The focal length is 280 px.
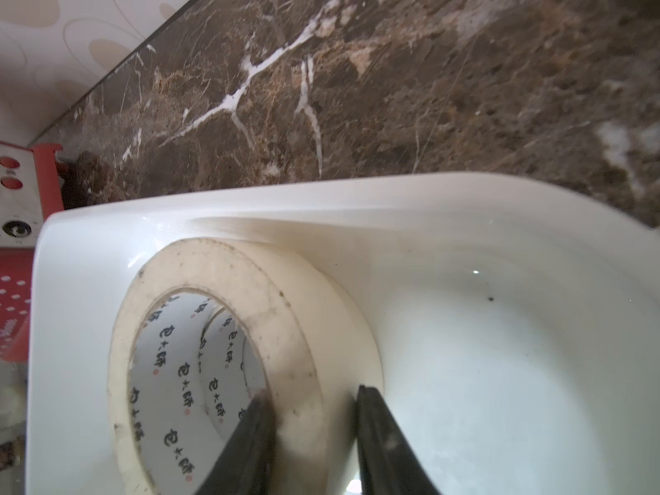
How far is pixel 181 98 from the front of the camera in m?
0.235

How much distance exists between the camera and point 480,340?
12.4cm

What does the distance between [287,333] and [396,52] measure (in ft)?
0.465

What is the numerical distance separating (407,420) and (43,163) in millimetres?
450

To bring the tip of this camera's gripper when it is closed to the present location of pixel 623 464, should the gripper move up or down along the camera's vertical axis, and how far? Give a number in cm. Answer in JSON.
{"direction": "down", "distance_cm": 2.1}

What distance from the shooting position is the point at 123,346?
0.119m

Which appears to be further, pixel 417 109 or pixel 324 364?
pixel 417 109

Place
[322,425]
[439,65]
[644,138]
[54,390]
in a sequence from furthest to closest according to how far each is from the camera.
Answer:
[54,390] > [439,65] > [644,138] > [322,425]

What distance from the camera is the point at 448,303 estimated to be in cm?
12.9

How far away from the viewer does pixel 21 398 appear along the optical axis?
0.419 m

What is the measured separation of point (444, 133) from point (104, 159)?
0.361m

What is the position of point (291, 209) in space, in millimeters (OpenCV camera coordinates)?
(-12, -11, 86)

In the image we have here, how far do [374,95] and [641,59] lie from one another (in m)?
0.099

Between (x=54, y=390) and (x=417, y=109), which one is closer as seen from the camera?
(x=417, y=109)

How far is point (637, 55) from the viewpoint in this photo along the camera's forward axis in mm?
103

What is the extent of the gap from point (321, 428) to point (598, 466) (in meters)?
0.105

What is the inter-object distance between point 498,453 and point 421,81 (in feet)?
0.524

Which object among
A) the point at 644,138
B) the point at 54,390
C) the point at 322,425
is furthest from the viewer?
the point at 54,390

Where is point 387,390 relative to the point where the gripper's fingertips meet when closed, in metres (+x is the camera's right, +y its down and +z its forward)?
(0.033, 0.017, 0.047)

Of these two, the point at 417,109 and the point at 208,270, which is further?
the point at 417,109

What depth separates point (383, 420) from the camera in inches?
3.06

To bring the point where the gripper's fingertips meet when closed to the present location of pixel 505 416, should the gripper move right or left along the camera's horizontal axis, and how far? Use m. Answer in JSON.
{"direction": "right", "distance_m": 0.077}

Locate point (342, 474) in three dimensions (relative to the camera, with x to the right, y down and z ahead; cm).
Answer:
(0.3, 6.3, 8.3)

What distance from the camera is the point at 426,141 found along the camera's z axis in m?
0.137

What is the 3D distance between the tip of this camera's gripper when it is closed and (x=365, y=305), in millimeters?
61

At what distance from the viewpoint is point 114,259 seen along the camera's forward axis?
9.38 inches

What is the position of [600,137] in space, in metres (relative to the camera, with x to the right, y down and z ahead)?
(0.100, -0.038, 0.108)
